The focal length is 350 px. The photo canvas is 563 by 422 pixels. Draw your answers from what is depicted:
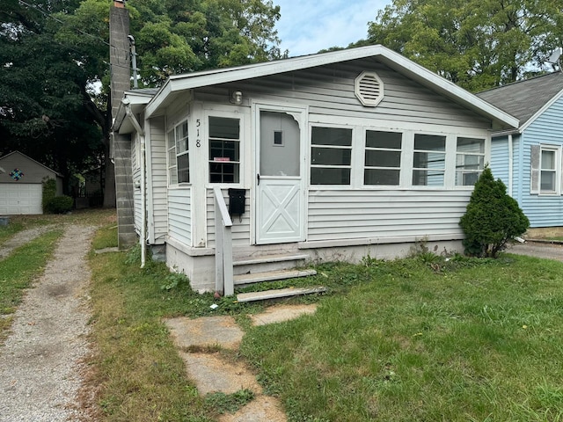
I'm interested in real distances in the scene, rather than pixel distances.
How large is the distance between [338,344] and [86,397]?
1996 mm

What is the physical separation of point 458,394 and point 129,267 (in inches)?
227

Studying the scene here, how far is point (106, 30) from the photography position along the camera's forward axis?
1628cm

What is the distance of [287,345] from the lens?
3.11m

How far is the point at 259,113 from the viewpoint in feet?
17.0

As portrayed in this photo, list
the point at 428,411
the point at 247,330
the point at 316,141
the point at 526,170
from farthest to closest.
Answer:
1. the point at 526,170
2. the point at 316,141
3. the point at 247,330
4. the point at 428,411

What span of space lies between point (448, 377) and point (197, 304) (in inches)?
114

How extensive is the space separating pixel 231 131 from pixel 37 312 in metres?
3.55

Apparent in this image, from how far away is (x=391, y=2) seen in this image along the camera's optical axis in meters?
23.8

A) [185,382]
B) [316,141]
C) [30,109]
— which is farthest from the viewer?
[30,109]

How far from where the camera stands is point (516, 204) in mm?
6352

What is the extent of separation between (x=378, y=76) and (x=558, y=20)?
18848mm

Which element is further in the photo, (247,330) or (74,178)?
(74,178)

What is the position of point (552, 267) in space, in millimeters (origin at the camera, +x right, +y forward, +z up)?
(4428, 5785, -926)

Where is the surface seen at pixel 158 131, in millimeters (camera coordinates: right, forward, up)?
(-2234, 6453, 1449)

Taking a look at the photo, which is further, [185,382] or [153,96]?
[153,96]

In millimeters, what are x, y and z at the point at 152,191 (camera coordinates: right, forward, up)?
(-2343, 6445, 360)

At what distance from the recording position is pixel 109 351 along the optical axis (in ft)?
10.9

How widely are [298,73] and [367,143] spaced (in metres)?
1.64

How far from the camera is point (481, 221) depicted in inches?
249

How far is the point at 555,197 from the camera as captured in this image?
10242mm

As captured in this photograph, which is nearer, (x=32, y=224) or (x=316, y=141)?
(x=316, y=141)

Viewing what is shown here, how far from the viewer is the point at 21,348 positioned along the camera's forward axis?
3590 millimetres
